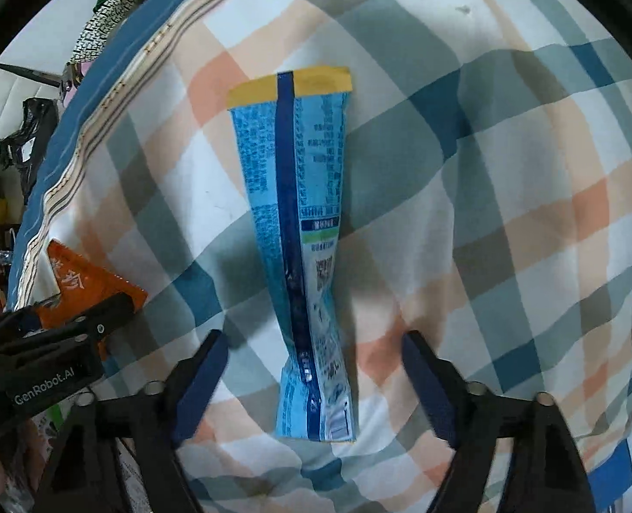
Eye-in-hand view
Q1. Give me the range from the camera to the surface at <177, 349>. Round it.
A1. around 5 inches

Q2. Depth estimate for the long sachet seen at <303, 246>, please. Round it.
A2. around 3 inches

Q3. The surface at <437, 206> is how far from the camera? Round it.
A3. around 3 inches

Q4. Tell me how far it is between the long sachet seen at <303, 246> and the surface at <506, 268>. Round it.
A4. around 4 inches

Q5. camera to the surface at <506, 268> distance pls
Round it.
A5. around 4 inches

